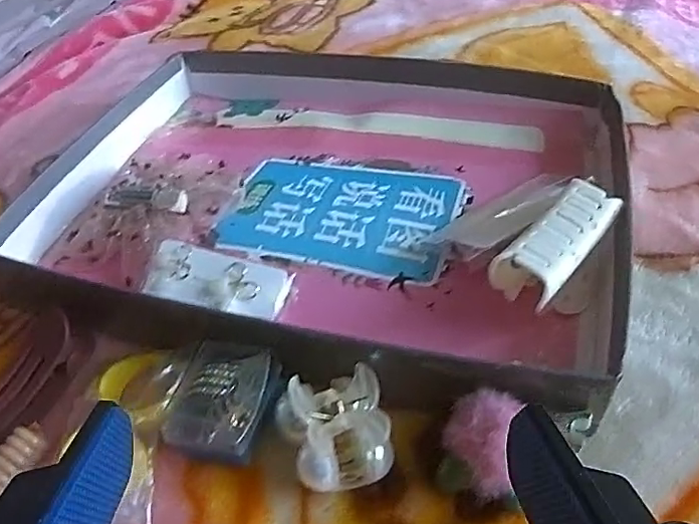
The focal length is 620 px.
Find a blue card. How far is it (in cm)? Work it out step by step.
Pixel: (337, 216)
Edge pixels: (240, 200), (437, 230)
Size in pixels = √((437 − 240)² + (230 − 200)²) = 199 px
Real size ≈ 10.8 cm
Depth = focal length × real size / size in pixels = 620 × 10.8 / 199 = 33.6 cm
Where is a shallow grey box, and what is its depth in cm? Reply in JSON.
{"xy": [416, 378], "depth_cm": 21.7}
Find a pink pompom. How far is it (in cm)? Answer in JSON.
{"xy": [477, 429], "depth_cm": 19.2}
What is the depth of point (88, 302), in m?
0.262
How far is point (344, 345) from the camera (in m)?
0.216
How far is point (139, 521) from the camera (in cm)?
19.7
